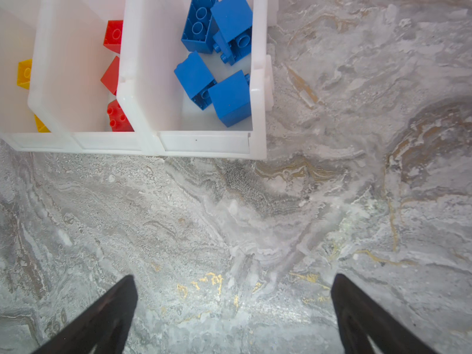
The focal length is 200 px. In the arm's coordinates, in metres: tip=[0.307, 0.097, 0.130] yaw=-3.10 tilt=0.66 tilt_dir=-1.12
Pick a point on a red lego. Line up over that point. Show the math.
Red lego: pixel (113, 34)
Spot straight below the gripper: (264, 238)
Offset right in the image ≈ -0.182 m
Offset up in the image ≈ 0.237 m
Image right, in the arm's axes = (cos(yaw), sin(yaw)) = (cos(-3.10), sin(-3.10)) = (-0.999, -0.042)
Image up, in the arm's axes = (-sin(yaw), cos(yaw)) = (0.042, -0.999)
Move = offset right · image right + offset up · image up = -0.182 · (-0.999, -0.042) + 0.237 · (0.042, -0.999) = (0.192, -0.229) m
New position = tip + move = (0.307, 0.097) + (0.192, -0.229) = (0.499, -0.132) m
Distance to move = √(0.192² + (-0.229)²) = 0.299 m
Lined up already (within 0.02 m)? 0.299 ≥ 0.02, so no
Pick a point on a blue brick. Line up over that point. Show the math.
Blue brick: pixel (229, 93)
Spot straight below the gripper: (264, 238)
Offset right in the image ≈ -0.024 m
Offset up in the image ≈ 0.133 m
Image right, in the arm's axes = (cos(yaw), sin(yaw)) = (cos(-3.10), sin(-3.10)) = (-0.999, -0.042)
Image up, in the arm's axes = (-sin(yaw), cos(yaw)) = (0.042, -0.999)
Move = offset right · image right + offset up · image up = -0.024 · (-0.999, -0.042) + 0.133 · (0.042, -0.999) = (0.030, -0.132) m
New position = tip + move = (0.307, 0.097) + (0.030, -0.132) = (0.337, -0.035) m
Distance to move = √(0.030² + (-0.132)²) = 0.135 m
Lined up already (within 0.02 m)? 0.135 ≥ 0.02, so no
